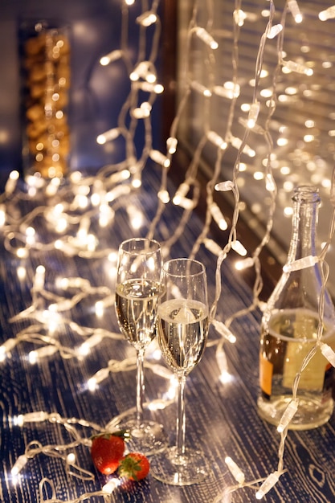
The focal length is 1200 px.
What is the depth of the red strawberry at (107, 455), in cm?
121.9
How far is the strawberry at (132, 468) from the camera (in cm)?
120.3
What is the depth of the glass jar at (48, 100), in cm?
208.0
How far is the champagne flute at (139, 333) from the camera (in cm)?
122.8
